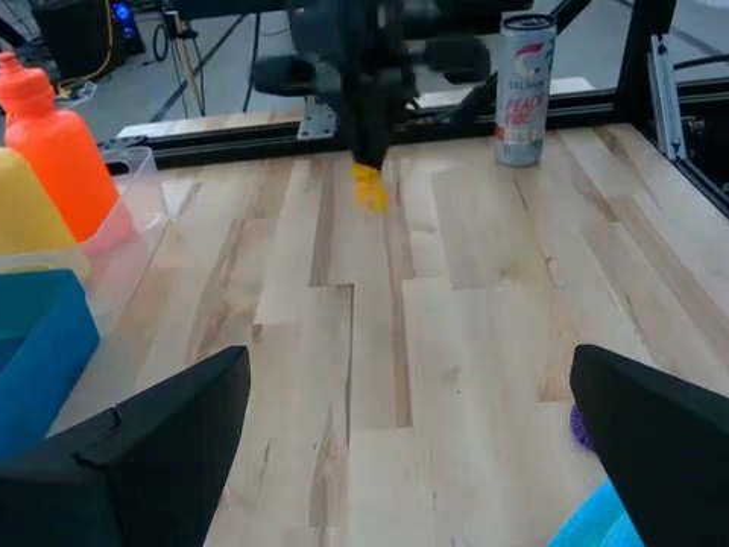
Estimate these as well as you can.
Depth estimate for pixel (113, 60), please.
About 400 cm.

Which is nearer in depth, pixel (662, 173) or pixel (728, 251)?
Pixel (728, 251), it seems.

Could you work out the distance between pixel (401, 210) and pixel (143, 63)?
My estimate is 432 cm.

what is distance of pixel (330, 424) to the camera
It's 34 cm away.

